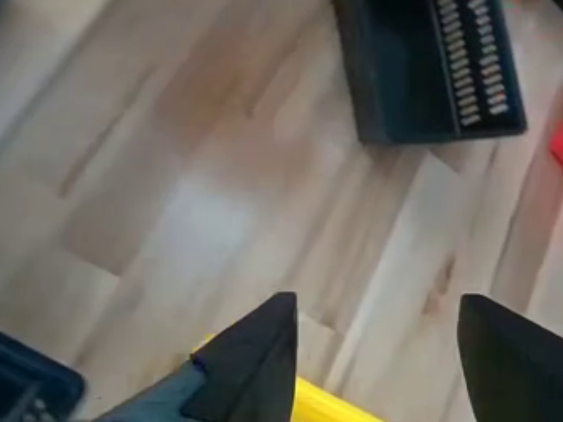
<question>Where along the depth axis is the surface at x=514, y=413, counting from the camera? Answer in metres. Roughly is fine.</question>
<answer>Depth: 0.08 metres.</answer>
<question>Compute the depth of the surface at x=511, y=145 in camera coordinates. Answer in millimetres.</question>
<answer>399 millimetres.</answer>
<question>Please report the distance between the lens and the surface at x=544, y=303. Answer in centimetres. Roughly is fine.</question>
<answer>Estimated at 39 centimetres.</answer>
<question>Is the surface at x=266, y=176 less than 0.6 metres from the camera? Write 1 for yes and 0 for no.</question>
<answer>1</answer>
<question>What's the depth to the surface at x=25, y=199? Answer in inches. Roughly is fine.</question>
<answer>11 inches from the camera.</answer>
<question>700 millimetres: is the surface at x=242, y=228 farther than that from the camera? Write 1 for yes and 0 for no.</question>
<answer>0</answer>
